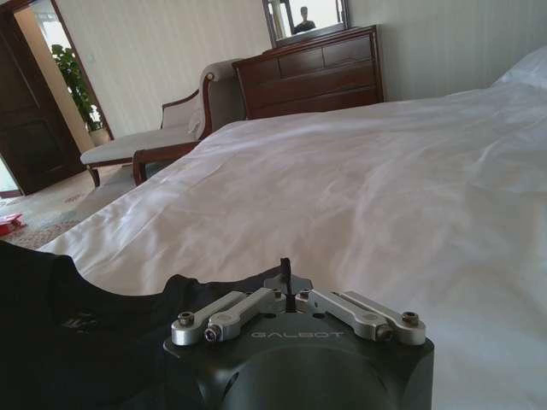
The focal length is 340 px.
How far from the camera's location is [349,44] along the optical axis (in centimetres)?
241.1

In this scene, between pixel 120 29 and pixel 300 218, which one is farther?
pixel 120 29

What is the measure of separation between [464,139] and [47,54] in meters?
5.222

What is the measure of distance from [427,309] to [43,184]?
4946 mm

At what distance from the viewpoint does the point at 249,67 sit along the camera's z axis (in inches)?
107.41

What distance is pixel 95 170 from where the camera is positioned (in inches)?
142.40

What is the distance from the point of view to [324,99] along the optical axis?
2.634 m

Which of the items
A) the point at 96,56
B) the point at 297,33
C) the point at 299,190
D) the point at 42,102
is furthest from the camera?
the point at 42,102

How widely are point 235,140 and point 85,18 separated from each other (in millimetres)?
3583

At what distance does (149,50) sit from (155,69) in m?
0.188

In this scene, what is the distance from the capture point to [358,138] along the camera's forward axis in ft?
2.618

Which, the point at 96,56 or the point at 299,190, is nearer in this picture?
the point at 299,190

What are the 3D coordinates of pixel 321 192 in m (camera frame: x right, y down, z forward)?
(0.090, -0.026, 0.579)

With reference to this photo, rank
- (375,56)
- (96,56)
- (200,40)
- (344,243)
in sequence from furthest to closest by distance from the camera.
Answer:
(96,56), (200,40), (375,56), (344,243)

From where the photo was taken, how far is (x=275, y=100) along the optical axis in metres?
2.769

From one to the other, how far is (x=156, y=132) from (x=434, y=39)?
105.41 inches

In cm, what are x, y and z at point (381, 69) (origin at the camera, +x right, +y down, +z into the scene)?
(82.2, -101.3, 244.0)

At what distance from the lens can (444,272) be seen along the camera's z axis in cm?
33.6

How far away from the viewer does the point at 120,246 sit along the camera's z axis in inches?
22.71

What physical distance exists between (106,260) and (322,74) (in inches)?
94.39

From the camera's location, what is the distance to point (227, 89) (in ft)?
9.551

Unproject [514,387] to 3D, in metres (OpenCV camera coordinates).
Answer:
(0.173, 0.127, 0.234)

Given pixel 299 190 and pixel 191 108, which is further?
pixel 191 108
